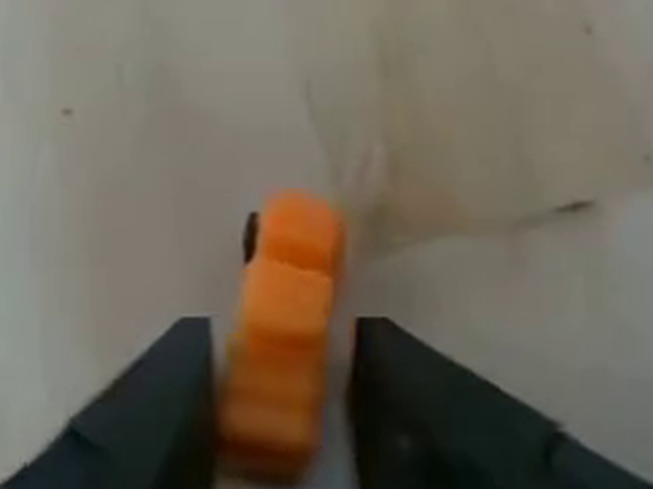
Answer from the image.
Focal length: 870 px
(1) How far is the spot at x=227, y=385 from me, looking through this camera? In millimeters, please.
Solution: About 100 millimeters
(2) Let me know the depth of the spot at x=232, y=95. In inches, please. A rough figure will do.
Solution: About 5 inches
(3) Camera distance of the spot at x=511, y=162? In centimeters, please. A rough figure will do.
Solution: About 13 centimeters
